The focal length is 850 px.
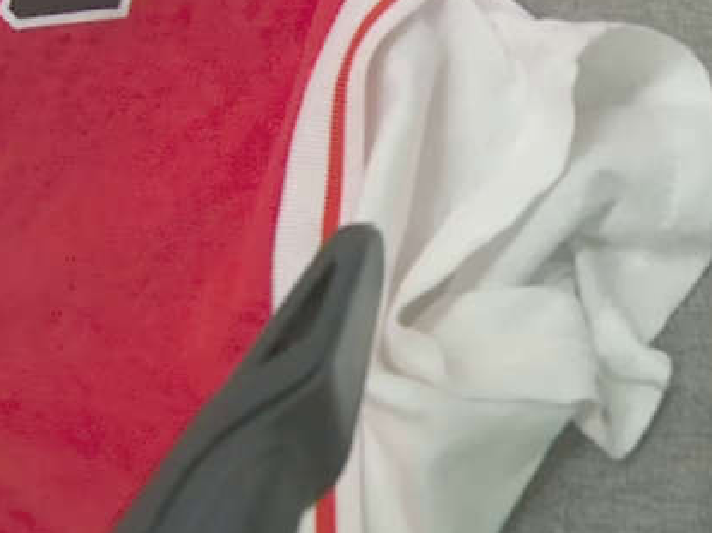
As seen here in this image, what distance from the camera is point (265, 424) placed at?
83mm

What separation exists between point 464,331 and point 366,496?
0.111 ft

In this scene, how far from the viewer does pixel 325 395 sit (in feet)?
0.289

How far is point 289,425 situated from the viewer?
0.085 meters

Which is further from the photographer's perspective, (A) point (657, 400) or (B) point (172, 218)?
(B) point (172, 218)

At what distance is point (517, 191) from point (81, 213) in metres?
0.091

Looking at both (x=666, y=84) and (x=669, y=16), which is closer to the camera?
(x=666, y=84)

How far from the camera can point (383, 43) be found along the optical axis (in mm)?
177

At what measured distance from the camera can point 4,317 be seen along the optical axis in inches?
7.36

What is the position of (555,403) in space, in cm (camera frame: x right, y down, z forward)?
(3.6, 2.5, 14.9)

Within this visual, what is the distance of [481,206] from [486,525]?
0.060 meters

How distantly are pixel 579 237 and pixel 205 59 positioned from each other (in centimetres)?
9.0

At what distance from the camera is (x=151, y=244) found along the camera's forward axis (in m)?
0.187

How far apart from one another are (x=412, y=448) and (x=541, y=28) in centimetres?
9.1

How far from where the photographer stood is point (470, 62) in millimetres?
176

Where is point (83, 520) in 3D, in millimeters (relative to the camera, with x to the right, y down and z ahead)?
(-49, 46, 171)

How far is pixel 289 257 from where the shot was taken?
175 millimetres

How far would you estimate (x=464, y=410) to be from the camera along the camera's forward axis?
149 mm

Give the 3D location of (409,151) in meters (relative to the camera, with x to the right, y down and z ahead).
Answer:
(0.011, -0.024, 0.172)

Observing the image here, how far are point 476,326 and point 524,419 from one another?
0.067 ft
